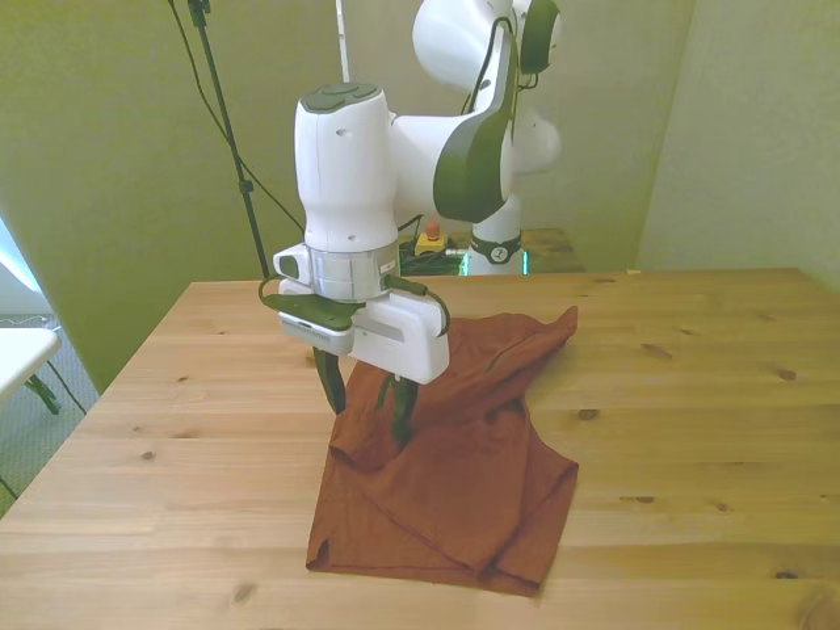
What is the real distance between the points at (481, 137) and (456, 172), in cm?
3.8
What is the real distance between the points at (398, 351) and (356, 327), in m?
0.053
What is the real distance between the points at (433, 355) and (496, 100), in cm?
25.8
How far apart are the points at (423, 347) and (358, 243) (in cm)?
10.8
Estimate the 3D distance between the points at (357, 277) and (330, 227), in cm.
5.0
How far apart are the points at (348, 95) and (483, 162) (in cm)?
12.8
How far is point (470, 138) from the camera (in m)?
0.460
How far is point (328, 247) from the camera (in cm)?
45.1
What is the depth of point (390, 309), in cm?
47.0
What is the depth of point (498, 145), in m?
0.465
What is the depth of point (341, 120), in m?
0.405
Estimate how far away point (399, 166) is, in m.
0.483
